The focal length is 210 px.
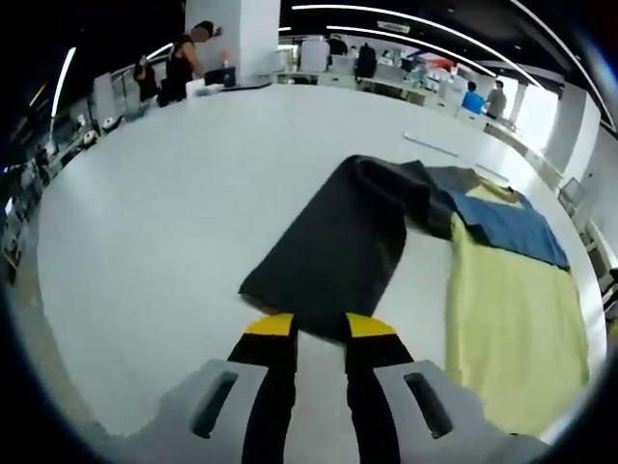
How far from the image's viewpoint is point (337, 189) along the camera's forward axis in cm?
21.7

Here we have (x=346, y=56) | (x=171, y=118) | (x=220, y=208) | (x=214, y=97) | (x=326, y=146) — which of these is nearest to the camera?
(x=220, y=208)

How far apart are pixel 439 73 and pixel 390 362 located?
6146 millimetres

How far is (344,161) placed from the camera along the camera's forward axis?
250 mm

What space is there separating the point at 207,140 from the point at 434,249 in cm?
39.4

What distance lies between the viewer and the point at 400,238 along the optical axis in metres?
0.171

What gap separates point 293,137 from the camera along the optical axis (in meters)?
0.320

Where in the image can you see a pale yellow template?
(512,319)

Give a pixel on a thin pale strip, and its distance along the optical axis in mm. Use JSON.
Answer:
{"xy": [435, 145], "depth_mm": 364}

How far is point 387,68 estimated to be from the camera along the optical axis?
258.2 centimetres

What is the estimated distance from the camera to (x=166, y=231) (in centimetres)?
16.5

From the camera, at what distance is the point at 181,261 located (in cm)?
14.4

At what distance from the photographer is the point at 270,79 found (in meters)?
2.068

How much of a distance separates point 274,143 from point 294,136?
0.042 m

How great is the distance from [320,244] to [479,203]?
240 millimetres

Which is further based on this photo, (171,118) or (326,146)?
(171,118)

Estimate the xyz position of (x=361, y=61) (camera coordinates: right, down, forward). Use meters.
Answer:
(0.462, -1.763, 1.600)

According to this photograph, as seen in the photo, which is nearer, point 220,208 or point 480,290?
point 480,290

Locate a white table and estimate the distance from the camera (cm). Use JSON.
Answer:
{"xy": [145, 242], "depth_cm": 15.3}

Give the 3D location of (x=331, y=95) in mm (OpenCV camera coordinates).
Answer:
(51, -494, 647)
